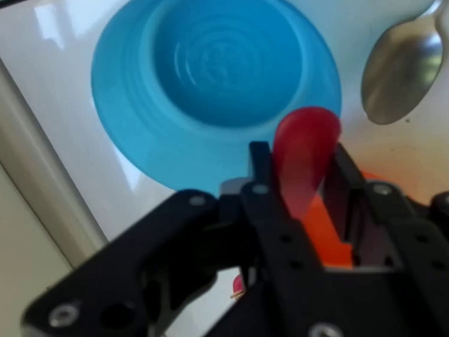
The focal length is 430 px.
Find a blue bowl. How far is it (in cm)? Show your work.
Pixel: (212, 60)
Edge pixels: (111, 139), (299, 13)
Apparent size = √((299 − 111)² + (139 − 13)²) = 226 px
Physical size ≈ 11.7 cm
Distance = focal length × physical size ÷ apparent size = 430 × 11.7 ÷ 226 = 22.3 cm
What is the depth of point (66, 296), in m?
0.09
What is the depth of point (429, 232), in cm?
10.0
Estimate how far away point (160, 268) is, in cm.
9.8
